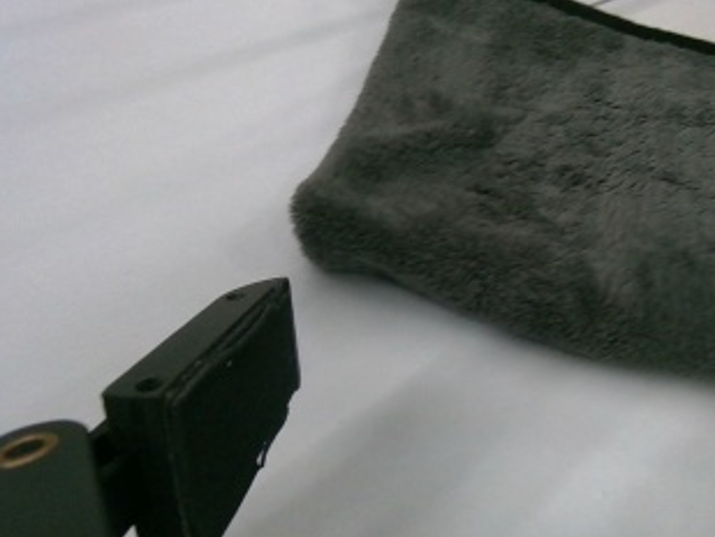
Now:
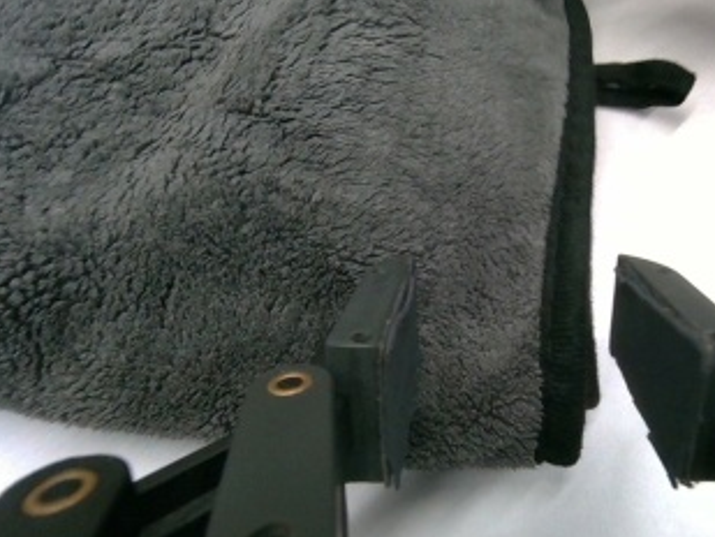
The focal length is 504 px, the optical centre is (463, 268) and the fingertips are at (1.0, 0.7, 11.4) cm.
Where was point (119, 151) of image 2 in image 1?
[585, 180]
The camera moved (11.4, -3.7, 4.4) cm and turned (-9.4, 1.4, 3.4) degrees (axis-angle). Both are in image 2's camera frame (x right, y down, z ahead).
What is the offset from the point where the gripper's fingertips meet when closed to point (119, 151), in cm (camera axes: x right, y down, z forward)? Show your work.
Same point in image 1: (585, 180)
Lens distortion: small
Corrected for the turn = (585, 180) rotated by (9.4, -1.4, -3.4) degrees = (569, 85)
Shift in x = 569 − 119 = 450 px
Pixels from centre = 569 − 463 = 106 px
Depth = (focal length × move right − pixels from centre × move ahead) / shift = (504 × 11.4 − 106 × 4.4) / 450 = (5745.6 − 466.4) / 450 = 5279.2 / 450 = 11.7 cm
Right of the camera = (x − centre x) × depth / focal length = (119 − 463) × 11.7 / 504 = -8.0 cm
Down from the camera = (y − centre y) × depth / focal length = (151 − 268) × 11.7 / 504 = -2.7 cm
Offset = (right, down, depth) − fingertips = (-8.0, -2.7, 11.7) − (1.0, 0.7, 11.4) = (-9.0, -3.4, 0.3) cm
Is that point where the fingertips would close? no
